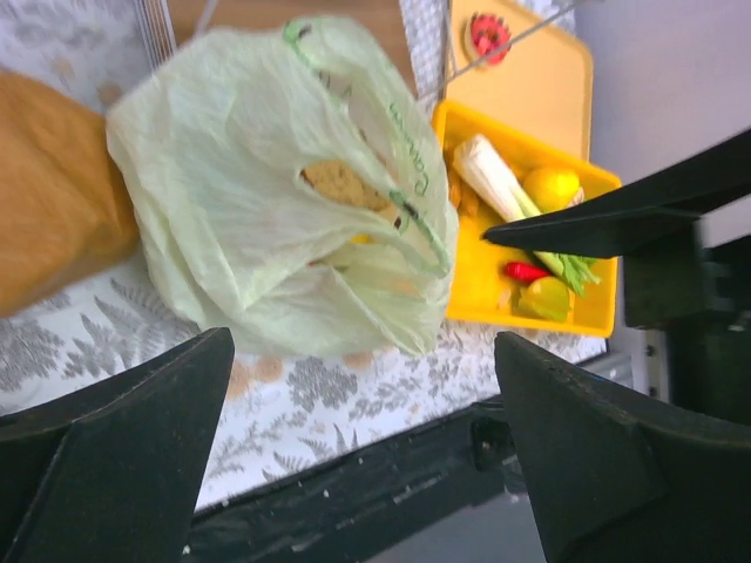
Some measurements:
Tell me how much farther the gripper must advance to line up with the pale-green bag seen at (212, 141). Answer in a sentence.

The forward offset of the pale-green bag from the gripper's fingertips along the gripper's axis is 6.8 inches.

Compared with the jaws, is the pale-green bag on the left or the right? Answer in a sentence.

Compared with the jaws, the pale-green bag is off to the left.

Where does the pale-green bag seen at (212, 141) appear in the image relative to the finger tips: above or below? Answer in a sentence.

In the image, the pale-green bag seen at (212, 141) is above the finger tips.

